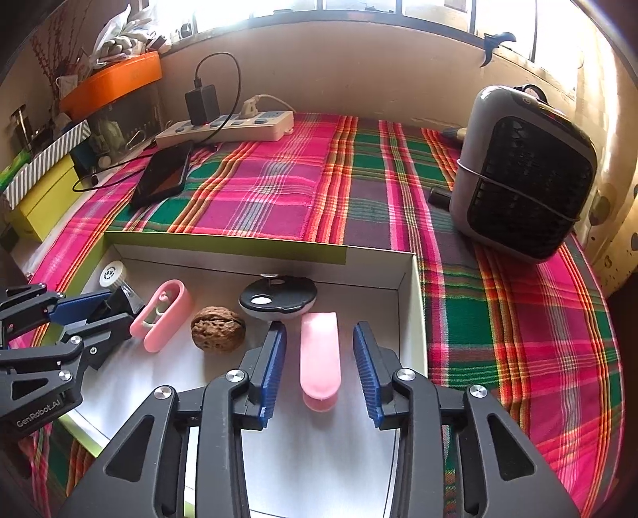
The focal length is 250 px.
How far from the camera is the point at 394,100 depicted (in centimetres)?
35.6

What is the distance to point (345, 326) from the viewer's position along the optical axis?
0.14 meters

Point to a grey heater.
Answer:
[526,171]

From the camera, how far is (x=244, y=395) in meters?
0.07

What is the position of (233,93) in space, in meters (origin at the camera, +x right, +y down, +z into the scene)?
(-0.172, -0.358, 0.390)

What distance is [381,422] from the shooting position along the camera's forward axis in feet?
0.22

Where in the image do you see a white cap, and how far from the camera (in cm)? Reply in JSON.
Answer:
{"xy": [112, 273], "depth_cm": 14.0}

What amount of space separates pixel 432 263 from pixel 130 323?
0.699ft

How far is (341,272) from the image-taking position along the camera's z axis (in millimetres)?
143

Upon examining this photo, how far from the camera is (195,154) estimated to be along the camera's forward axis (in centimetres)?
30.0

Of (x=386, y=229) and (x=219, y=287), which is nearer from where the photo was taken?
(x=219, y=287)

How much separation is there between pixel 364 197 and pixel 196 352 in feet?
0.61

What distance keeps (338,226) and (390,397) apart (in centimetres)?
14.3

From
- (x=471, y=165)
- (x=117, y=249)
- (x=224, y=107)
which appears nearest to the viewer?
(x=471, y=165)

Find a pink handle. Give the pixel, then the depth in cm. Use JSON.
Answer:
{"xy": [319, 356], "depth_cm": 10.4}

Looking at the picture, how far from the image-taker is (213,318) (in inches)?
4.60

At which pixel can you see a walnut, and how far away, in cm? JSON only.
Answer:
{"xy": [218, 328], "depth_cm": 11.4}

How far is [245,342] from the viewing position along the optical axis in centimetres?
13.1

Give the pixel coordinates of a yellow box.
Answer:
(44, 195)

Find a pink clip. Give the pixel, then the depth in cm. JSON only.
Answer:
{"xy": [165, 314], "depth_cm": 12.3}

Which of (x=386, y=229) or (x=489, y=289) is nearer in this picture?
(x=489, y=289)

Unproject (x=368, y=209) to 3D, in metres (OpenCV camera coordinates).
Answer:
(0.044, -0.050, 0.206)

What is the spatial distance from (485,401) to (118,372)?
198 mm
